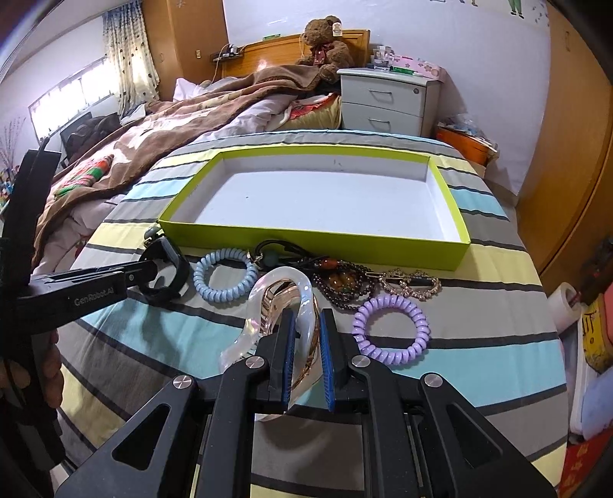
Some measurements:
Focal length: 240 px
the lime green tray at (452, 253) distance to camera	16.0 centimeters
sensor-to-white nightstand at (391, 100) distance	77.5 centimeters
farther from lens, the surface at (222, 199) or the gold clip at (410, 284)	the surface at (222, 199)
